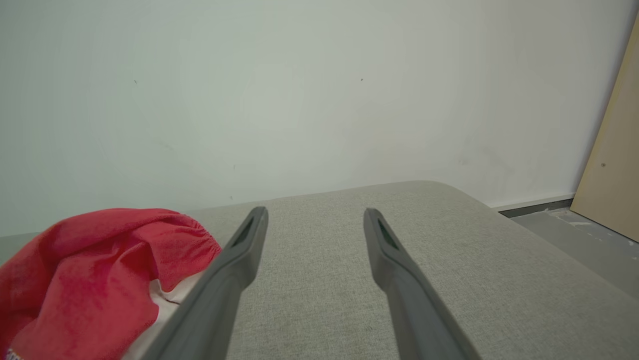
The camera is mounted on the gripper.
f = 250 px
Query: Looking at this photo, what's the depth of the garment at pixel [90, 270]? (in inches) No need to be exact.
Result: About 7 in
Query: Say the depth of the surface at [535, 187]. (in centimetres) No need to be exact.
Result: About 95 cm
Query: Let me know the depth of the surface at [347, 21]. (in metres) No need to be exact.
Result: About 0.61 m
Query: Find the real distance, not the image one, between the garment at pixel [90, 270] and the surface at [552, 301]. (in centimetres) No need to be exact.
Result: About 40 cm
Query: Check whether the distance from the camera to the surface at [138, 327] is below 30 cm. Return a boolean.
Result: True
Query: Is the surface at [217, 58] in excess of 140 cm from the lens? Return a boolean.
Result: False
